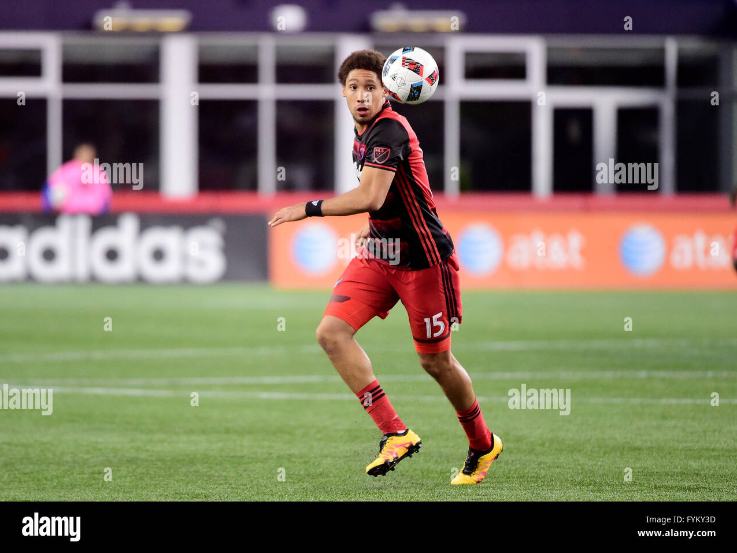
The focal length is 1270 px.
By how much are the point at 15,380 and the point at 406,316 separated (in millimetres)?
7740

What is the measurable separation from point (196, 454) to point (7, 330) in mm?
8266

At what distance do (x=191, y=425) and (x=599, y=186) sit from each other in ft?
85.8

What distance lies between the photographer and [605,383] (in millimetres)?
11359

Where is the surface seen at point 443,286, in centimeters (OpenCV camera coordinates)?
(42, 5, 716)

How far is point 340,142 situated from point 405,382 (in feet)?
72.7

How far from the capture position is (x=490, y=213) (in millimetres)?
22046

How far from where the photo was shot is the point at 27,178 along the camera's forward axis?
33.3 m

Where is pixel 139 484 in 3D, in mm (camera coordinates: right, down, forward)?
(-1262, 1146, 7000)

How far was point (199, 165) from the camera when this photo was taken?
3325 centimetres

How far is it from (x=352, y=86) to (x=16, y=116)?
27.8 meters

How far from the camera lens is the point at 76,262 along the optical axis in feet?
72.7

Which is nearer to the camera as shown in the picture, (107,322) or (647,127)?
(107,322)

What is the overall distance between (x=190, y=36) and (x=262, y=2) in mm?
2030

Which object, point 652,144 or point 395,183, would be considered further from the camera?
point 652,144

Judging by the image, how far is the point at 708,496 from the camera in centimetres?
663

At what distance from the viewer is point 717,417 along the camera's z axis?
9.47m

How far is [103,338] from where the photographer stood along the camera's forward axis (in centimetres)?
1478

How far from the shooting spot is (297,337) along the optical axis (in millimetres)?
15000
